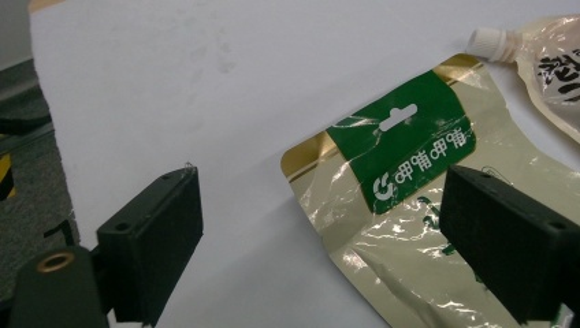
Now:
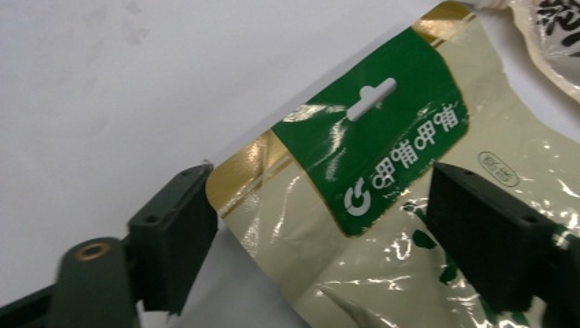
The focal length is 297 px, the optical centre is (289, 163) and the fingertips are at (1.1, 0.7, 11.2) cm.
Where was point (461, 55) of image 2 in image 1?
[471, 92]
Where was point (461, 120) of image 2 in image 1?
[469, 141]
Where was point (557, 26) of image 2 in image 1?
[555, 78]
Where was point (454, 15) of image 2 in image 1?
[466, 64]
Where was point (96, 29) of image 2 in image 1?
[198, 61]
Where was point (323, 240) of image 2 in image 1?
[356, 213]
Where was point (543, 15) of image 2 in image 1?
[543, 69]
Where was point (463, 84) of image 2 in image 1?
[471, 113]
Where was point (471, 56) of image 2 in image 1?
[478, 94]
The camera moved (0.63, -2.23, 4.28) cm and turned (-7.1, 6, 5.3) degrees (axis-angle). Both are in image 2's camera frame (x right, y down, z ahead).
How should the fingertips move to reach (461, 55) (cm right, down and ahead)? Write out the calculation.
Same point in image 1: (471, 92)
Lens distortion: small
Corrected for the turn = (471, 92) rotated by (7.1, -6, -5.3) degrees = (428, 42)
Shift in x = 428 - 461 = -33 px
Pixels from centre = 428 - 289 = 139 px
Depth = (focal length * move right - pixels from centre * move ahead) / shift = (297 * 0.63 - 139 * 4.28) / (-33) = (187.11 - 594.92) / (-33) = -407.81 / (-33) = 12.4 cm
Right of the camera = (x - centre x) * depth / focal length = (461 - 289) * 12.4 / 297 = 7.2 cm
Down from the camera = (y - centre y) * depth / focal length = (55 - 163) * 12.4 / 297 = -4.5 cm
From the fingertips = (right, down, depth) - fingertips = (7.2, -4.5, 12.4) - (1.1, 0.7, 11.2) = (6.1, -5.2, 1.2) cm
Between the fingers? no
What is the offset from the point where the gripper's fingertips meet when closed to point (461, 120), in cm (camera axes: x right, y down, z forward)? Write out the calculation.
Same point in image 1: (469, 141)
Lens distortion: small
Corrected for the turn = (469, 141) rotated by (7.1, -6, -5.3) degrees = (428, 91)
Shift in x = 428 - 461 = -33 px
Pixels from centre = 428 - 289 = 139 px
Depth = (focal length * move right - pixels from centre * move ahead) / shift = (297 * 0.63 - 139 * 4.28) / (-33) = (187.11 - 594.92) / (-33) = -407.81 / (-33) = 12.4 cm
Right of the camera = (x - centre x) * depth / focal length = (461 - 289) * 12.4 / 297 = 7.2 cm
Down from the camera = (y - centre y) * depth / focal length = (120 - 163) * 12.4 / 297 = -1.8 cm
From the fingertips = (right, down, depth) - fingertips = (7.2, -1.8, 12.4) - (1.1, 0.7, 11.2) = (6.1, -2.5, 1.2) cm
Between the fingers? no
